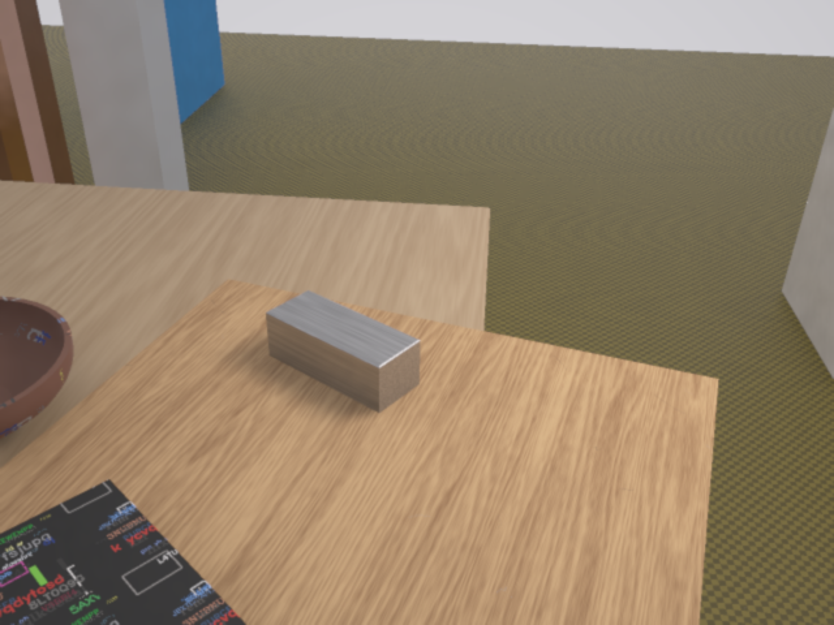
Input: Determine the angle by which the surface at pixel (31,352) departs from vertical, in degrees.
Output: 53 degrees
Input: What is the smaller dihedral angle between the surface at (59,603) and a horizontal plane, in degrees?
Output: 0 degrees
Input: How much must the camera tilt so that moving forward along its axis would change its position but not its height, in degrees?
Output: 31 degrees
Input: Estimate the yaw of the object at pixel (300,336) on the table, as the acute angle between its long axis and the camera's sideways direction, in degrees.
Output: 39 degrees
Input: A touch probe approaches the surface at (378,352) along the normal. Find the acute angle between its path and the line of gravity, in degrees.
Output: 0 degrees
